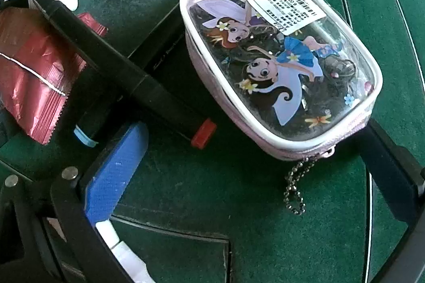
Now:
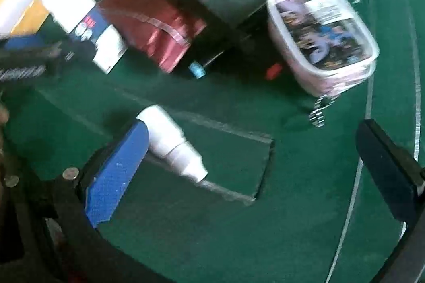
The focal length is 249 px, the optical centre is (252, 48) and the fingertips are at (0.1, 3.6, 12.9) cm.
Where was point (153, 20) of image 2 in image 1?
[17, 60]
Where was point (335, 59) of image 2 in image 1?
[319, 110]
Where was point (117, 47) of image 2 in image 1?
out of view
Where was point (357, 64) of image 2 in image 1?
[356, 111]
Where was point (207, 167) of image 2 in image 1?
[154, 279]
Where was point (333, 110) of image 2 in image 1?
[316, 175]
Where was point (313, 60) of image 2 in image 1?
[280, 117]
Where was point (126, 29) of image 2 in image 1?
out of view
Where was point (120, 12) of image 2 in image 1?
out of view
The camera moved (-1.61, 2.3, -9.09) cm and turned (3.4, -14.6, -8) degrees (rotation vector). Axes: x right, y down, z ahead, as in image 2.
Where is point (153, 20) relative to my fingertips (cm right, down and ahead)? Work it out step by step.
Match in image 1: (17, 60)
Lens distortion: too large to triangulate
Depth ≈ 22.0 cm
Right of the camera ≈ -9.2 cm
Down from the camera ≈ -2.6 cm
From the fingertips = (right, down, depth) - fingertips = (-9.2, -2.6, 22.0) - (0.1, 3.6, 12.9) = (-9.3, -6.2, 9.1) cm
Between the fingers? no
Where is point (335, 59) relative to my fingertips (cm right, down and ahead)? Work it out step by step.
Match in image 1: (319, 110)
Lens distortion: small
Corrected for the turn = (319, 110) rotated by (-3.4, 14.6, 8) degrees = (384, 148)
Shift in y = 148 - 59 = 89 px
Pixels from centre = 148 - 48 = 100 px
Depth = (focal length * move down - pixels from centre * move ahead) / shift = (249 * 2.3 - 100 * (-9.09)) / 89 = (572.7 - (-909)) / 89 = 1481.7 / 89 = 16.6 cm
Right of the camera ≈ 5.8 cm
Down from the camera ≈ 0.8 cm
From the fingertips = (right, down, depth) - fingertips = (5.8, 0.8, 16.6) - (0.1, 3.6, 12.9) = (5.7, -2.8, 3.7) cm
Between the fingers? no
